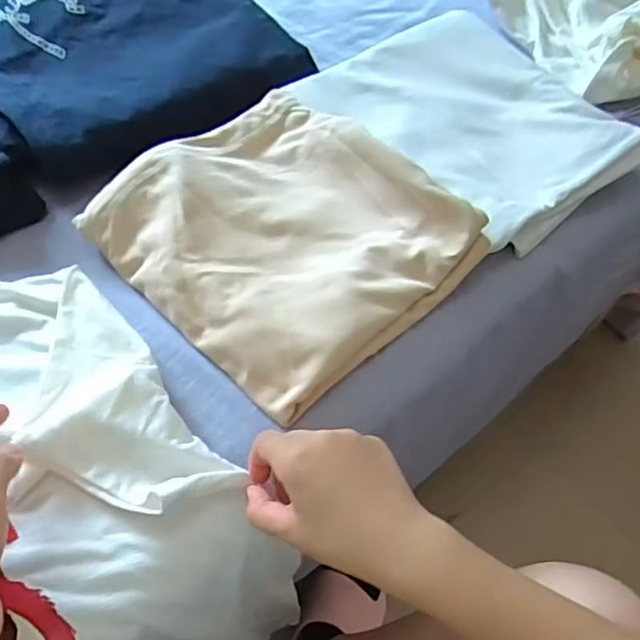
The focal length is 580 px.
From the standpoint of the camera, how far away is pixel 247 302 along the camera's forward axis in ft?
1.355

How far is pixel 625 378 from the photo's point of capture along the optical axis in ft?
3.335

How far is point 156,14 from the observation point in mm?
591

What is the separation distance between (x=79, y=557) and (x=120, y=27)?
47.2 centimetres

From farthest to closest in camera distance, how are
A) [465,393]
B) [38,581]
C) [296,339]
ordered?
[465,393], [296,339], [38,581]

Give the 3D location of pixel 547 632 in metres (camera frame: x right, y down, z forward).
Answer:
(0.124, 0.170, 0.294)

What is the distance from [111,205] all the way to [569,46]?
0.476 m

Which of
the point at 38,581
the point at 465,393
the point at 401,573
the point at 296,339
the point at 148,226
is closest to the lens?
the point at 401,573

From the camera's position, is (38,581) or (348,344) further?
(348,344)

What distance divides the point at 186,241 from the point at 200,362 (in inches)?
3.49

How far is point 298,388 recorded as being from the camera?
38.9 centimetres

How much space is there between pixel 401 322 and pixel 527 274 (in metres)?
0.128

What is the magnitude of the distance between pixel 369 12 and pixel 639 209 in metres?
0.349

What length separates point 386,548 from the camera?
292 millimetres

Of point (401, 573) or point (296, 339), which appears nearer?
point (401, 573)

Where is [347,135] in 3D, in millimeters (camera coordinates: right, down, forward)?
(23, -144, 495)

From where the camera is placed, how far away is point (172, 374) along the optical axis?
411mm

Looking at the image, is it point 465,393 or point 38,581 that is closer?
point 38,581

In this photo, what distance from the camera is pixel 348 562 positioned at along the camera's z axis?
29.9 cm

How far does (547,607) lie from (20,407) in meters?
0.343

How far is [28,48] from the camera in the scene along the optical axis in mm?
551

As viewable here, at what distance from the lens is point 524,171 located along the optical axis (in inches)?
20.46

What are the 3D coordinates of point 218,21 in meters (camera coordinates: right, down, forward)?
(-0.094, -0.274, 0.596)
